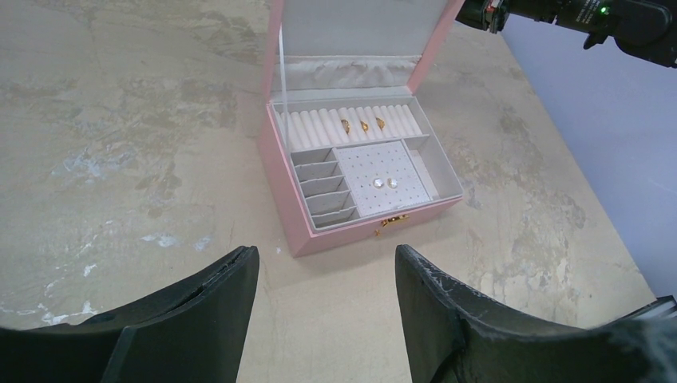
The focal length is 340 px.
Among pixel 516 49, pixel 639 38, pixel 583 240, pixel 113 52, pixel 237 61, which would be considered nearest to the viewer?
pixel 639 38

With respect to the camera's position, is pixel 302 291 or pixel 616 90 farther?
pixel 616 90

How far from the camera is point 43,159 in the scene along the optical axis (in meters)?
0.364

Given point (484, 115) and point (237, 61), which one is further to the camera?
point (484, 115)

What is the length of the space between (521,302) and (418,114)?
0.328 m

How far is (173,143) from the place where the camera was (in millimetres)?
425

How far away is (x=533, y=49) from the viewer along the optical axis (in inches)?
32.88

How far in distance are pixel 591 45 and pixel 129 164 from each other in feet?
1.819

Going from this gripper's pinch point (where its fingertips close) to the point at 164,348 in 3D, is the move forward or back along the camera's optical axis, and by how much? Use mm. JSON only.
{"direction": "back", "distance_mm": 79}

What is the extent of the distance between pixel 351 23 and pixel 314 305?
32.7 centimetres

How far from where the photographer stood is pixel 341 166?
0.412m

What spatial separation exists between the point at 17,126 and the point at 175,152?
0.157 metres

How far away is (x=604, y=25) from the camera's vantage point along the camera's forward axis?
1.173ft

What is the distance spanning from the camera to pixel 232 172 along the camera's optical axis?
43.8cm

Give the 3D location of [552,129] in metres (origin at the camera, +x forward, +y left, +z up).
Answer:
(0.774, -0.474, 0.148)

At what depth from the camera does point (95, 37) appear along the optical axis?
0.449 meters

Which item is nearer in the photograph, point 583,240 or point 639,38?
point 639,38

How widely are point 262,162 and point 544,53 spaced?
749mm

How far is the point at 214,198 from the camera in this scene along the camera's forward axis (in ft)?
1.363

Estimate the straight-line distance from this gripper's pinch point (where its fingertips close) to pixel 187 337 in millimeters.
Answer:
75

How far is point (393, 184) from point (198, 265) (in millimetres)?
245

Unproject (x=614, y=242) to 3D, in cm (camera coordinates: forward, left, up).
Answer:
(67.9, -54.2, -9.5)

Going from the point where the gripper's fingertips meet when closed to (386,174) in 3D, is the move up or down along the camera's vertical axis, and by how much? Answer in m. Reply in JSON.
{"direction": "up", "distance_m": 0.051}

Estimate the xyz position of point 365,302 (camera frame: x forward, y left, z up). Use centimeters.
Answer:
(42.9, -2.7, -13.5)

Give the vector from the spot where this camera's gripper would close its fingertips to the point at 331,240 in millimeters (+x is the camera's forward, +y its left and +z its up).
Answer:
(251, 6, -28)

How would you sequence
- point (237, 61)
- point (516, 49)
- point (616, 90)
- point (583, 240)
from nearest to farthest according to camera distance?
point (237, 61) < point (583, 240) < point (616, 90) < point (516, 49)

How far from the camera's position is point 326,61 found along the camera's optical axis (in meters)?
0.413
